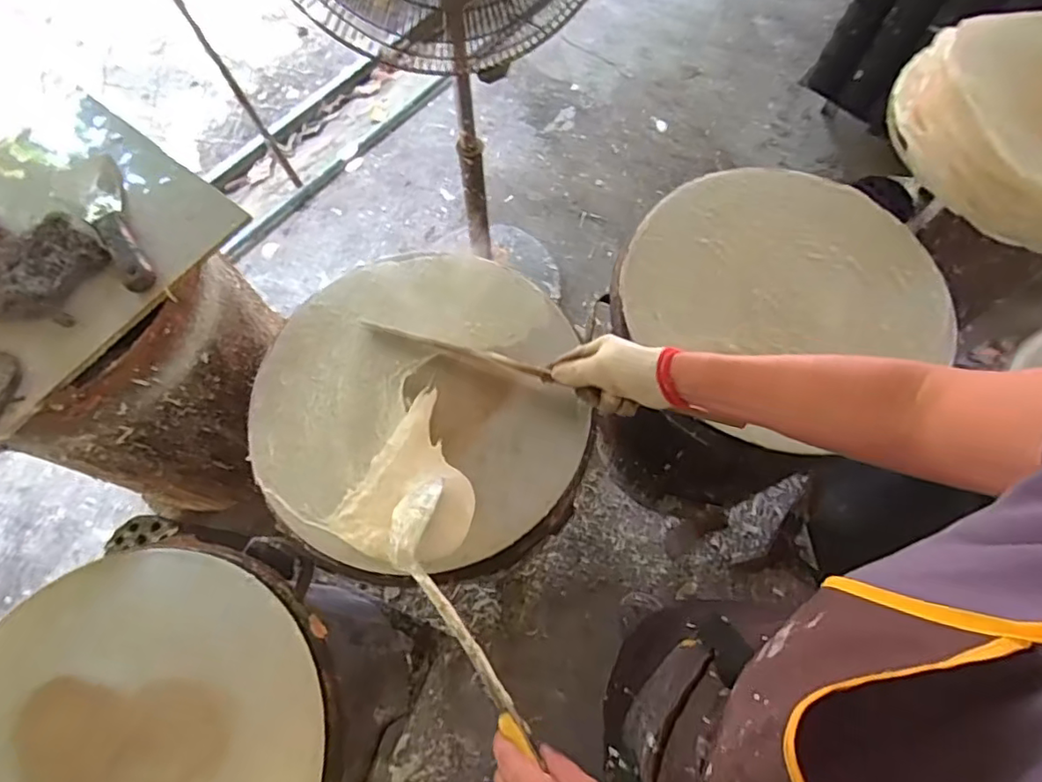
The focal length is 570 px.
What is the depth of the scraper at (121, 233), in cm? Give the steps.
Endpoints: (95, 158), (142, 293)
Actual size ≈ 16.2 cm
Size in the image = √((142 − 95)² + (293 − 158)²) = 143 px
Distance = focal length × actual size / size in the image = 570 × 16.2 / 143 = 64.6 cm
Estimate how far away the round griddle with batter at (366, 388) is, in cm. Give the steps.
Endpoints: (247, 417), (592, 417)
Actual size ≈ 40.0 cm
Size in the image = 592 − 247 = 345 px
Distance = focal length × actual size / size in the image = 570 × 40.0 / 345 = 66.1 cm
